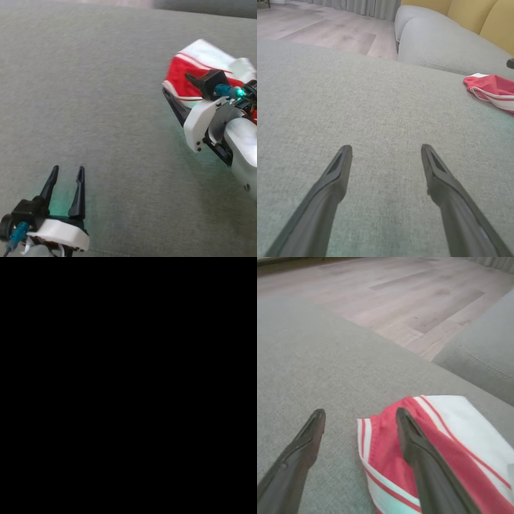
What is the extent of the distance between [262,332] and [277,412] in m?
0.180

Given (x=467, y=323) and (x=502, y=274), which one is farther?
(x=502, y=274)

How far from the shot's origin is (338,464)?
14.3 centimetres

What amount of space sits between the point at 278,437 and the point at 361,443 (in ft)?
0.262

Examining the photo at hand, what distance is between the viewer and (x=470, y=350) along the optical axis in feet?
1.372

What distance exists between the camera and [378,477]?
125mm

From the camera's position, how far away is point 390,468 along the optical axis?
0.131 m

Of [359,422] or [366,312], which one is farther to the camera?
[366,312]

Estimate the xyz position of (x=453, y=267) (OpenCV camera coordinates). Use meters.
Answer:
(0.848, -1.491, 2.462)

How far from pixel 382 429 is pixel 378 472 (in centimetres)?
3.8

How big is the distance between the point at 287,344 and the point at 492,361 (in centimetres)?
38.7

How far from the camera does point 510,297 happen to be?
703 mm

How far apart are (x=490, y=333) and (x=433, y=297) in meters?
1.293

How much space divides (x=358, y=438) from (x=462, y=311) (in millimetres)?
1562

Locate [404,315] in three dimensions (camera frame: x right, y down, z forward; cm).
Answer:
(12.2, -47.9, 127.6)

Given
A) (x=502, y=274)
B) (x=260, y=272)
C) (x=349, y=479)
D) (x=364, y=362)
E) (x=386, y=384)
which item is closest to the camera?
(x=349, y=479)

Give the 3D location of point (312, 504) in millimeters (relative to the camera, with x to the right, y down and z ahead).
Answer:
(-54, 89, 118)

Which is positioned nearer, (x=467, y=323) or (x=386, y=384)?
(x=386, y=384)

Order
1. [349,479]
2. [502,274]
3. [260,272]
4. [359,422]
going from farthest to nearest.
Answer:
[502,274] → [260,272] → [359,422] → [349,479]

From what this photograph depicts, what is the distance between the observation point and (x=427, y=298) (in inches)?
60.95

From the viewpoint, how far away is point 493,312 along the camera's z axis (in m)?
0.565

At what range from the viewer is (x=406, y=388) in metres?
0.229

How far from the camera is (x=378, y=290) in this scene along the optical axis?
5.070 ft
